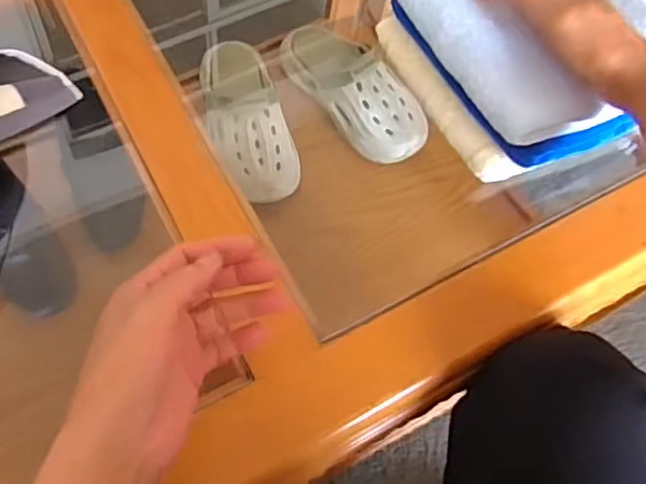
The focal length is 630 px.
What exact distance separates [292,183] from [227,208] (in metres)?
0.355

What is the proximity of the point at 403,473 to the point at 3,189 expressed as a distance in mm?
608

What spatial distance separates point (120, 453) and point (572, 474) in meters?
0.271

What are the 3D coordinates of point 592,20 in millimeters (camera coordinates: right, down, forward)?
(177, -149, 431)

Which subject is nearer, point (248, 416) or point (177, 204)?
point (248, 416)

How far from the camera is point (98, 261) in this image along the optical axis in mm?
784

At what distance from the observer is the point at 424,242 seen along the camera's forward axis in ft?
2.822

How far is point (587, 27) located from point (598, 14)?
1.1 centimetres

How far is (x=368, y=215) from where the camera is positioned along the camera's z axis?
0.885m

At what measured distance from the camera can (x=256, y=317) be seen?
39.0 centimetres

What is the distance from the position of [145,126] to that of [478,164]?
279 millimetres

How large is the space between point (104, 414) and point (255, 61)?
0.707 meters

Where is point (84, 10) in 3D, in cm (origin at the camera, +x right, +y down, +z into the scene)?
(-23.1, -22.3, 56.5)

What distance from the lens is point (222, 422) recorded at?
441 mm

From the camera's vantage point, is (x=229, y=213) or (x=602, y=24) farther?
(x=229, y=213)

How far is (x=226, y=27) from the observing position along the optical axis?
3.660ft

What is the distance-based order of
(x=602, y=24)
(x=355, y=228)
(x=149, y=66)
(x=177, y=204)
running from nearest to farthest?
(x=602, y=24) < (x=177, y=204) < (x=149, y=66) < (x=355, y=228)

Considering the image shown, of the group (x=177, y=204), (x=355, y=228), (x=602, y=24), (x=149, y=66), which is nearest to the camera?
(x=602, y=24)

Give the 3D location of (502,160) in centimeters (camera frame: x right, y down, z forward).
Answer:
(13.7, -6.6, 50.8)

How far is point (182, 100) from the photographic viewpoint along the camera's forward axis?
1.778 feet

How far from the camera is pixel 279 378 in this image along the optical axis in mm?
451

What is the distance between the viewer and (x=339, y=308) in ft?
2.790

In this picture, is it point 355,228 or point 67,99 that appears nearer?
point 67,99
